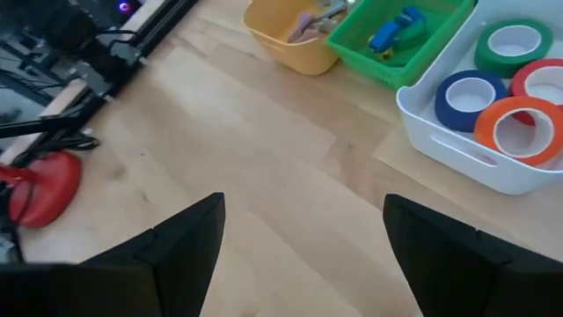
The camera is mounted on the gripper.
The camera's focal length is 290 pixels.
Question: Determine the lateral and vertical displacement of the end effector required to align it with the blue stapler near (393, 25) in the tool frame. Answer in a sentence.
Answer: To line the gripper up with the blue stapler near (393, 25) in its own frame, it should move 5.0 in right and 3.3 in up.

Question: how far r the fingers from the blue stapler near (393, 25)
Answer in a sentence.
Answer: The fingertips are 12.7 in from the blue stapler near (393, 25).

